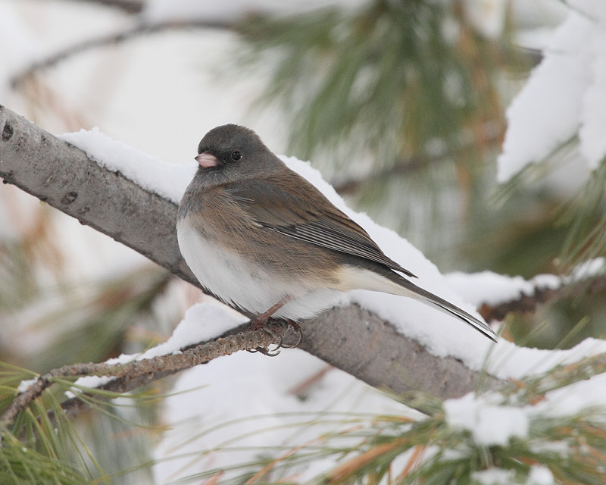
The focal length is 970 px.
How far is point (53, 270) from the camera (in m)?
0.520
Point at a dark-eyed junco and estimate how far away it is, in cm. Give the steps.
Position in the image: (279, 236)
Edge pixels: (190, 186), (495, 340)
Size in pixels = sqrt((495 - 190)^2 + (340 - 186)^2) = 342 px
Physical size ≈ 13.4 cm
Depth = focal length * physical size / size in pixels = 970 * 13.4 / 342 = 38.0 cm
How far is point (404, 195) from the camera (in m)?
0.530
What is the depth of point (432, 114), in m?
0.489
